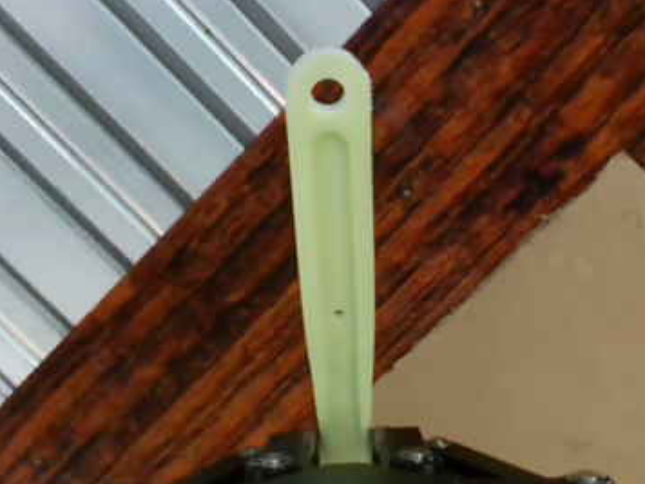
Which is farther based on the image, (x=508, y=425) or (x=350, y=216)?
(x=508, y=425)

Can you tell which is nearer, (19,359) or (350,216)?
(350,216)

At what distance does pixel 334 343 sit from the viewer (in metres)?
0.156

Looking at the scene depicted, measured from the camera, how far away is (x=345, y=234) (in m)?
0.151

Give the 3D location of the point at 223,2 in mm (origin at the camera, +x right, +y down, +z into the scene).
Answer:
(-42, -101, 348)

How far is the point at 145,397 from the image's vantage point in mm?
380

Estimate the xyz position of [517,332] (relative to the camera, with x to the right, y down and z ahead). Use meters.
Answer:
(0.087, 0.041, 0.364)

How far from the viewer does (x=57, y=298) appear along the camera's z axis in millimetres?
375

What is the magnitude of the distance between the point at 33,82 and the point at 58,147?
30mm

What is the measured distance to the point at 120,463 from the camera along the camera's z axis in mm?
386

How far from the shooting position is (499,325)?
36.3 cm

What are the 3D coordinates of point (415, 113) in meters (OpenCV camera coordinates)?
(0.040, -0.056, 0.351)

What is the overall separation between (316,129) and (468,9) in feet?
0.727

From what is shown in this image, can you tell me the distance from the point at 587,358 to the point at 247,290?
0.156m

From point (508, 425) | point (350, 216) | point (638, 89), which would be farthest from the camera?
point (508, 425)

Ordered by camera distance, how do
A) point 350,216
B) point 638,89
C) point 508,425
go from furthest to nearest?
point 508,425 → point 638,89 → point 350,216

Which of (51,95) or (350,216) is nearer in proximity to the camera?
(350,216)

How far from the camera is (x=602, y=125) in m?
0.348

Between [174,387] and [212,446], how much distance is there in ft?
0.109

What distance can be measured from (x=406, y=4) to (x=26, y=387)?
24.2 cm

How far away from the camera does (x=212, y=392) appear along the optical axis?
1.241 feet

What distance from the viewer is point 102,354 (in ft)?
1.238

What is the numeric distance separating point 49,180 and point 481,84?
193mm
